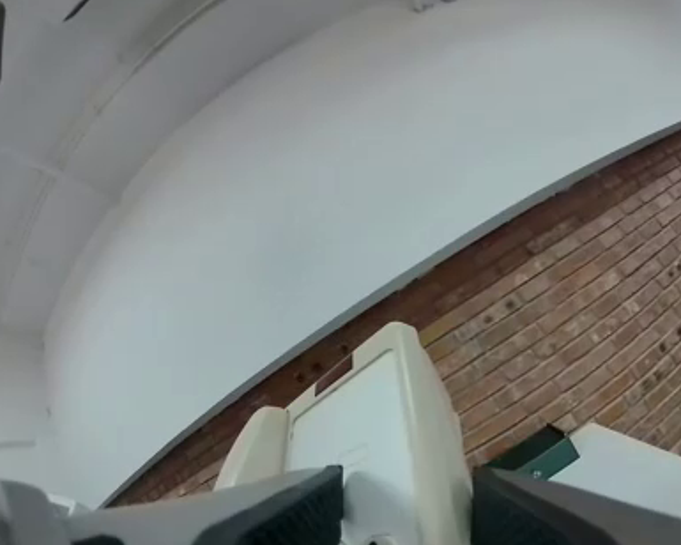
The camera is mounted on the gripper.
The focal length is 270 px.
Q: how far is point [506, 487] from point [333, 167] in real life
Measure in cm. Answer in a sentence.
A: It's about 104.5 cm.
Q: Check whether the distance from the camera to point [363, 285] exceeds 100 cm.
A: No
Q: Point [506, 416] and point [506, 487]: which one is nearer to the camera? Answer in a sentence.
A: Point [506, 487] sits closer.
Q: i need the depth for point [619, 255]
Measure in cm. Answer in a sentence.
A: Its depth is about 62.6 cm.
Q: How much distance separates the camera from point [623, 268]? Measure in cm. Tell me briefly.
A: Approximately 60.8 cm.
Q: Is point [333, 167] farther from the camera than point [384, 528]?
A: Yes
Q: Can you measure point [619, 255] to point [384, 528]? Measure in cm. Tell me briefly.
A: Just about 109.3 cm.
Q: Estimate how far point [623, 268] lies from point [506, 416] in the physical scene. Measure in cm. Answer in a sentence.
A: That's roughly 66.4 cm.
